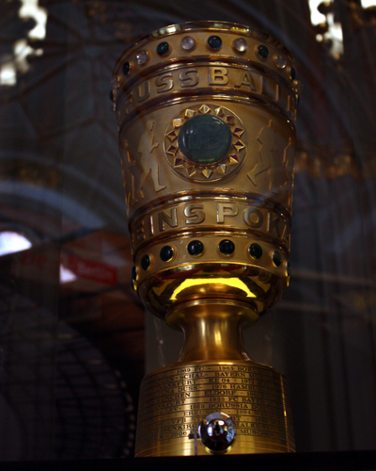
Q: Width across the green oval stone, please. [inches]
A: Approximately 2.5 in.
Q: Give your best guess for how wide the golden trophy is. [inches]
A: Close to 7.5 in.
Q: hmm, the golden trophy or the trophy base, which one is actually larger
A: The golden trophy is physically larger.
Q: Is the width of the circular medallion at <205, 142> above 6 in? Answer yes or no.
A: No.
